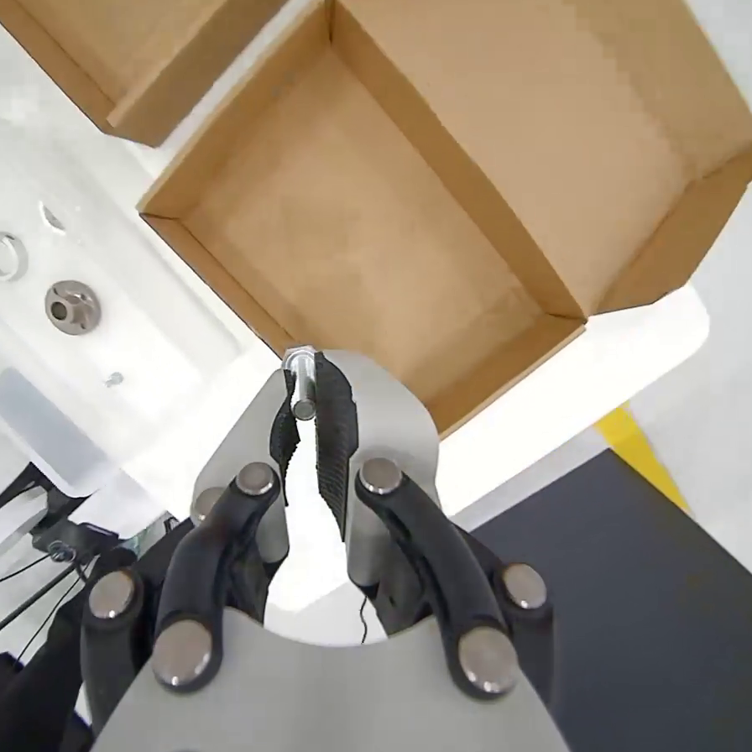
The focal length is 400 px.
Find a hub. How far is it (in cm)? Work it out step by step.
Pixel: (70, 307)
Opposite edges: (73, 280), (73, 335)
Apparent size = 335 - 280 = 55 px
Real size ≈ 5.4 cm
Distance from the camera = focal length · real size / apparent size = 400 · 5.4 / 55 = 39.3 cm
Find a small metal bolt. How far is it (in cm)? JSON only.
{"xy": [304, 384], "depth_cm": 12.5}
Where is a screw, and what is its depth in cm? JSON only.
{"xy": [112, 381], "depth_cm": 43.3}
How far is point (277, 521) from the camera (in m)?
0.087
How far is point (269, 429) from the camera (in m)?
0.104
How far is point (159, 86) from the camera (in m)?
0.294
